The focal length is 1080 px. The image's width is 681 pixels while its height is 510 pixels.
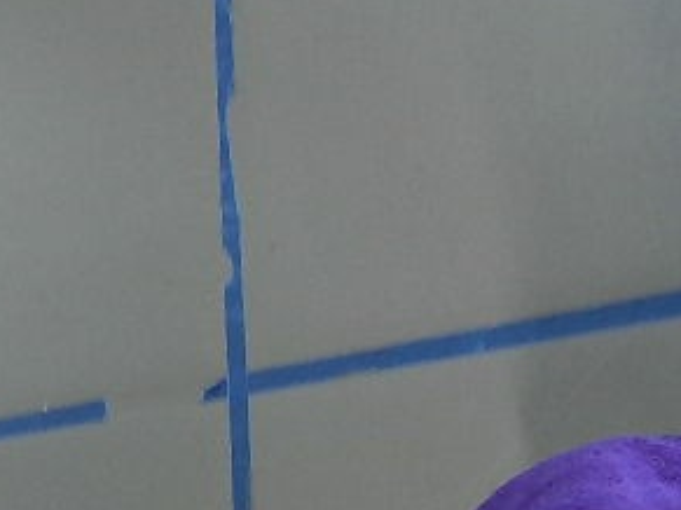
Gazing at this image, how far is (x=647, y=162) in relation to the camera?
15.74 inches

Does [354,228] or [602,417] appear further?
[354,228]

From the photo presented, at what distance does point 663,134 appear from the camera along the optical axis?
15.72 inches

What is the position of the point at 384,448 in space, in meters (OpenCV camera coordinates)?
(0.017, 0.076, 0.423)

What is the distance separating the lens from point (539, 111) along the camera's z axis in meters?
0.43

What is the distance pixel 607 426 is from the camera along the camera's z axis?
383mm

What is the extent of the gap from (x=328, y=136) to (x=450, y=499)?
0.17 meters

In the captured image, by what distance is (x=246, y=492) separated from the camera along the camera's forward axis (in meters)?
0.45

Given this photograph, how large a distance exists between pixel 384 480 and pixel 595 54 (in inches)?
7.28

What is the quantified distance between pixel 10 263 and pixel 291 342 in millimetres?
169

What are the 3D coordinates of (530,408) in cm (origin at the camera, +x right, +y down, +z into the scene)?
(7.1, 5.7, 39.8)

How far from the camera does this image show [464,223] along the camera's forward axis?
1.412 ft

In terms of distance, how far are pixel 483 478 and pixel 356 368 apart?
0.233ft

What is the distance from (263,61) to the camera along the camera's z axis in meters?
0.50

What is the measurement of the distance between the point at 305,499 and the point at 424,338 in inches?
3.23

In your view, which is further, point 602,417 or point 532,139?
point 532,139

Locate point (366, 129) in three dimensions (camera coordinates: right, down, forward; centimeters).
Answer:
(1.1, -5.3, 46.3)

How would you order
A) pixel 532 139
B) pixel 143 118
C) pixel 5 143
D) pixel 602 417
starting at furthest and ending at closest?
1. pixel 5 143
2. pixel 143 118
3. pixel 532 139
4. pixel 602 417

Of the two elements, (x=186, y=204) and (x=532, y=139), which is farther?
(x=186, y=204)

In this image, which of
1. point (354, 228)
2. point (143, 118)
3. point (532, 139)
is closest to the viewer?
point (532, 139)

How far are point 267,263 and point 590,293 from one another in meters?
0.14

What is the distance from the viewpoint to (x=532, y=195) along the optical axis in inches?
16.48

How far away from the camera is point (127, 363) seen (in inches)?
19.48
